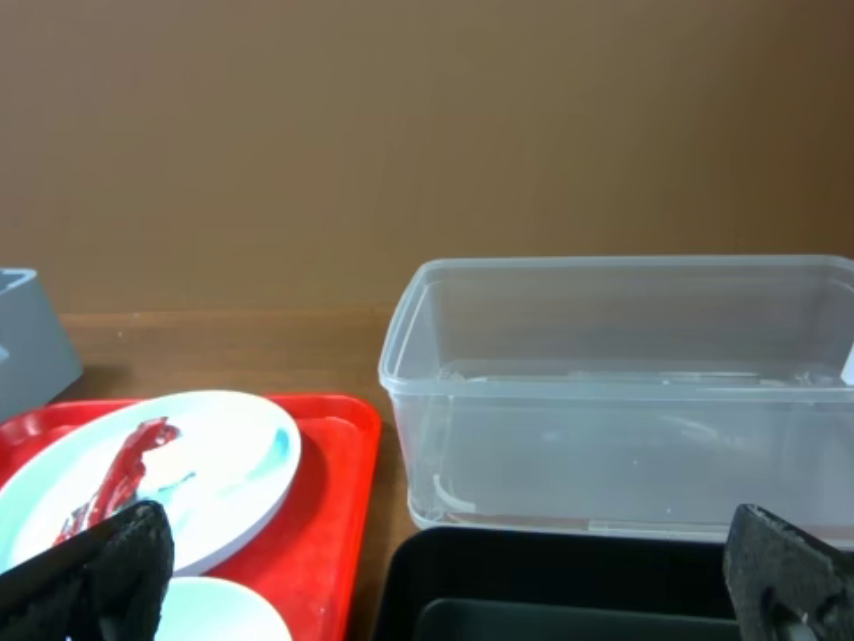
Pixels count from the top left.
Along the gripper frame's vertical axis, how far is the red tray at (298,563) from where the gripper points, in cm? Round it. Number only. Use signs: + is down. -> 19
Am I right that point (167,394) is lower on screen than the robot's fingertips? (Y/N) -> N
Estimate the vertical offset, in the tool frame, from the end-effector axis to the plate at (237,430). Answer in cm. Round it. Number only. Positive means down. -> 17
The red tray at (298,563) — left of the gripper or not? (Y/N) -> Y
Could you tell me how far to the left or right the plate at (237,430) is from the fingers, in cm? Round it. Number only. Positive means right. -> -15
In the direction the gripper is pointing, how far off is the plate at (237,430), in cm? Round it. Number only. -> 27
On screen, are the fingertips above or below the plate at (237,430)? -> below
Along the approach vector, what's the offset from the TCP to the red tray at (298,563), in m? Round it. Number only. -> 0.16
